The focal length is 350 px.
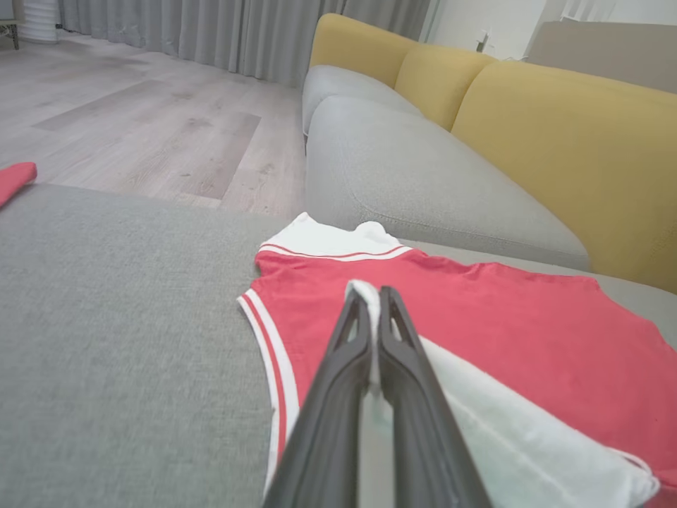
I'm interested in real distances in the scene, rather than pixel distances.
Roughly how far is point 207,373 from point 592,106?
3.395 ft

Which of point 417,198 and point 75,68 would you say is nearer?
point 417,198

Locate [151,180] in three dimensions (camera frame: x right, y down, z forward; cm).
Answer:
(-60.8, -24.0, 118.9)

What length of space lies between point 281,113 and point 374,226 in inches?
88.82

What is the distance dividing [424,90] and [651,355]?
1.93 metres

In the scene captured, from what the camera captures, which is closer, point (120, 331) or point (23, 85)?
point (120, 331)

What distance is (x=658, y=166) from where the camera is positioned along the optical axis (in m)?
0.61

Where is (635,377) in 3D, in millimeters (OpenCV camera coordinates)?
(256, 107, 263)

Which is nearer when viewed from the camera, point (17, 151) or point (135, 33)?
point (17, 151)

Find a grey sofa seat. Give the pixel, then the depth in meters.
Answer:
(415,177), 0.686 meters

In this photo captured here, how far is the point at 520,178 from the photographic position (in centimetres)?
101.6

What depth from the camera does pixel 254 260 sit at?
295 millimetres

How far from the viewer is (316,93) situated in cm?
166.2

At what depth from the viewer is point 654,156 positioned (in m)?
0.63

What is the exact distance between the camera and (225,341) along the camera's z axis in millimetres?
221

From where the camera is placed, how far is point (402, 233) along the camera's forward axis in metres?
0.58

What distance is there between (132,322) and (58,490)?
0.10m

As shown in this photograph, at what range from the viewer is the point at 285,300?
0.25 metres
